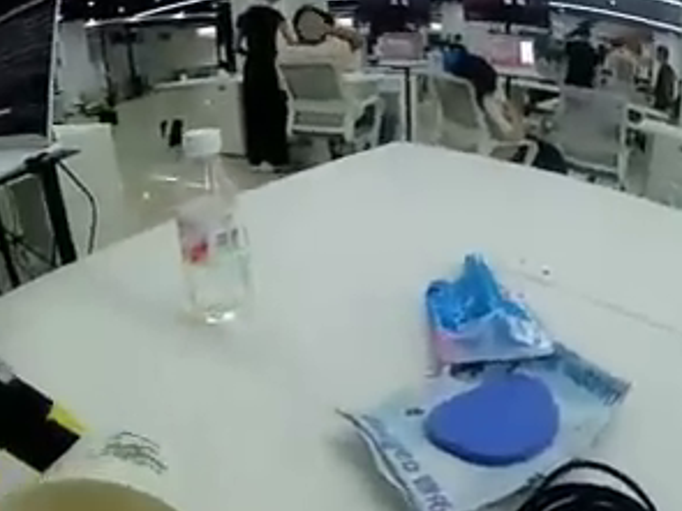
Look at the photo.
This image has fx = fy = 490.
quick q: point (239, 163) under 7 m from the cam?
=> yes
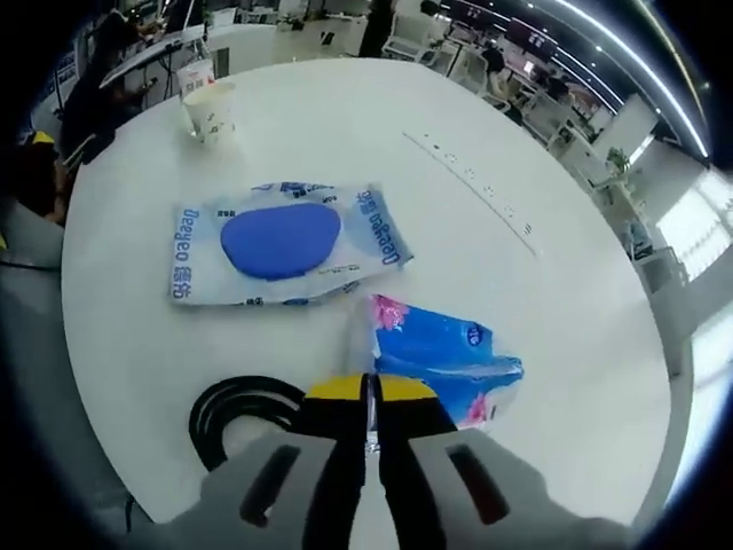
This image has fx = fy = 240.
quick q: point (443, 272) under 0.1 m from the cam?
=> no
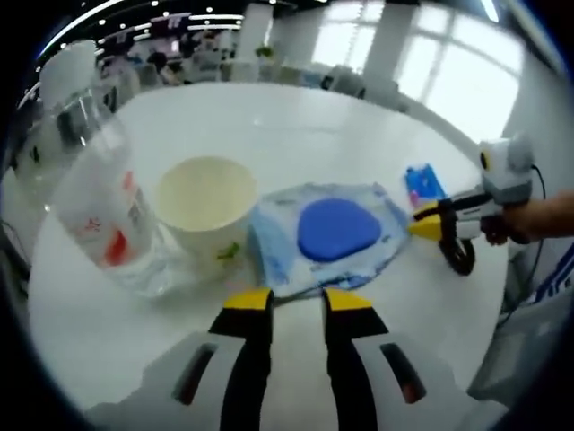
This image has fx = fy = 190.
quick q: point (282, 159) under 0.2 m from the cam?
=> no
